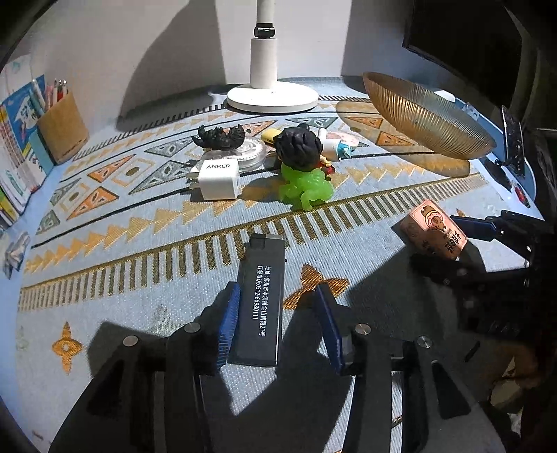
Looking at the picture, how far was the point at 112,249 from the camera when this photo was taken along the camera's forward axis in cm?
14.1

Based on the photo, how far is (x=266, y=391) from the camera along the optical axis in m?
0.093

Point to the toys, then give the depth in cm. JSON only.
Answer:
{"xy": [303, 167], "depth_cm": 14.8}

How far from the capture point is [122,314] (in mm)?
111

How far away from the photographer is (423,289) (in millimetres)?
127

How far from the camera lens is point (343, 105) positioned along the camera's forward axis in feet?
1.068

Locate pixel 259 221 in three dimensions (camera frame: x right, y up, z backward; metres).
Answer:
(-0.013, 0.009, -0.160)

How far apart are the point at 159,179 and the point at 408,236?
0.784 ft

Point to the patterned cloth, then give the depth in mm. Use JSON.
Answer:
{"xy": [139, 251], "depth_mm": 141}

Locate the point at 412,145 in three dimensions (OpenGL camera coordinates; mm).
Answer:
(206, 133, -258)

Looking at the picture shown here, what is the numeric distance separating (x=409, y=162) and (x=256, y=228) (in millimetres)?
214

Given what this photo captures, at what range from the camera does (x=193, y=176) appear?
0.589ft

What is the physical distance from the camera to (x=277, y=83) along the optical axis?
341 mm

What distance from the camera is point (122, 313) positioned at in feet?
0.364

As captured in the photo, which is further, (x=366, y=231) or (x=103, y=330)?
(x=366, y=231)

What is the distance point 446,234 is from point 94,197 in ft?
1.150

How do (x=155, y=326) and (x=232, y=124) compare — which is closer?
(x=155, y=326)

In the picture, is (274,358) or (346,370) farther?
(274,358)

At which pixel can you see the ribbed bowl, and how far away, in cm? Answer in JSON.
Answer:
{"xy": [428, 115], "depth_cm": 17.9}

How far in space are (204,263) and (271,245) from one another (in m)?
0.047
